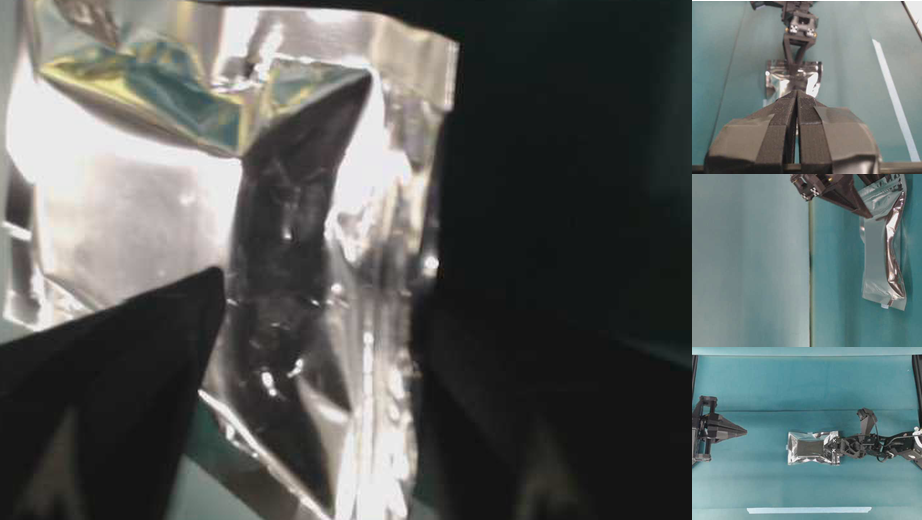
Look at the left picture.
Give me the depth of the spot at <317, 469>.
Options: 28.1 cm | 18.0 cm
18.0 cm
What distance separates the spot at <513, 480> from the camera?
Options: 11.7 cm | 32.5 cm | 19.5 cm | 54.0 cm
11.7 cm
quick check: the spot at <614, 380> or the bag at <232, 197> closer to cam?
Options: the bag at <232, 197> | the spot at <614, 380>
the spot at <614, 380>
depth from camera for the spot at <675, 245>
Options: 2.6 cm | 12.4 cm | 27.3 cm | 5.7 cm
12.4 cm
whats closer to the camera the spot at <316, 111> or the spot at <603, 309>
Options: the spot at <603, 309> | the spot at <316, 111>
the spot at <603, 309>
